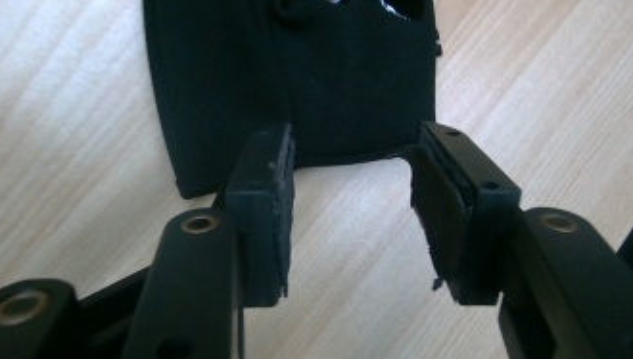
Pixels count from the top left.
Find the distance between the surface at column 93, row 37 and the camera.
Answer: Close to 5.4 in.
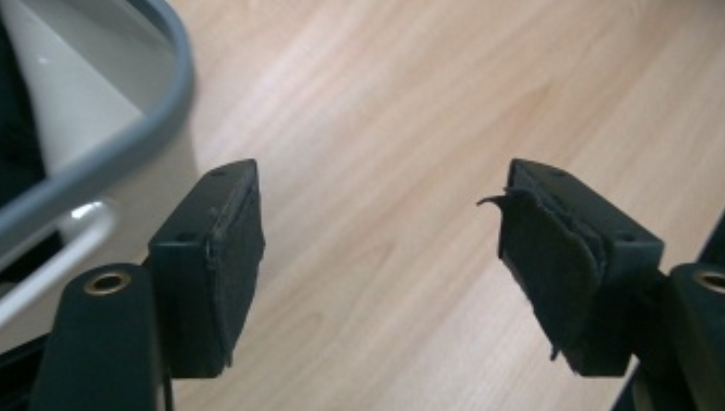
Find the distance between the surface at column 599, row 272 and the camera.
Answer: Close to 3.0 in.
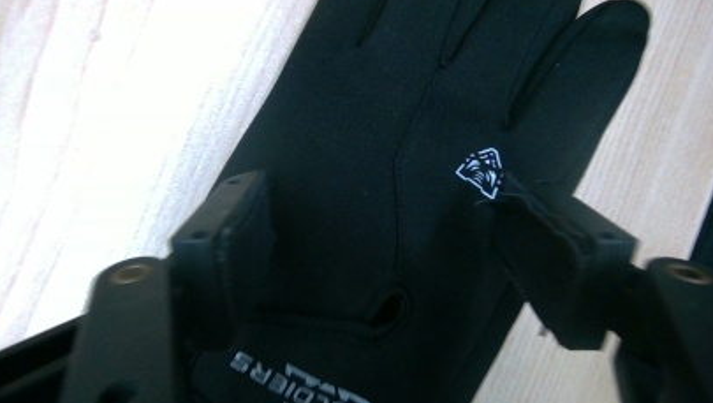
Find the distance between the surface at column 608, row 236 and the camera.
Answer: Close to 2.7 in.
